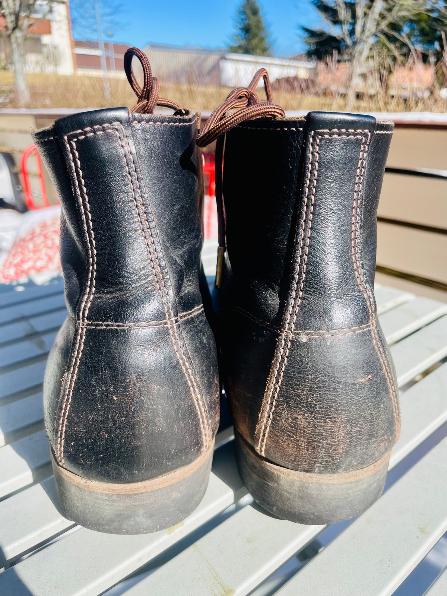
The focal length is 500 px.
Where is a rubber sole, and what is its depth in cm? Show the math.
Pixel: (132, 498)
Opposite edges: (57, 505), (205, 490)
Apparent size = √((205 − 57)² + (505 − 490)²) = 149 px
Physical size ≈ 7.5 cm
Distance from the camera = focal length × physical size ÷ apparent size = 500 × 7.5 ÷ 149 = 25.2 cm
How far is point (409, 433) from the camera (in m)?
0.332
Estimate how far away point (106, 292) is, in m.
0.235
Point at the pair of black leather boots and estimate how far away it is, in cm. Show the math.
Pixel: (259, 318)
Opposite edges: (191, 511), (216, 111)
Apparent size = √((216 − 191)² + (511 − 111)²) = 401 px
Physical size ≈ 19.3 cm
Distance from the camera = focal length × physical size ÷ apparent size = 500 × 19.3 ÷ 401 = 24.1 cm
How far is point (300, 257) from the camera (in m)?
0.234
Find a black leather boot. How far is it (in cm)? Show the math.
Pixel: (130, 319)
Opposite edges: (127, 58), (134, 530)
Apparent size = √((134 − 127)² + (530 − 58)²) = 472 px
Physical size ≈ 22.5 cm
Distance from the camera = focal length × physical size ÷ apparent size = 500 × 22.5 ÷ 472 = 23.8 cm
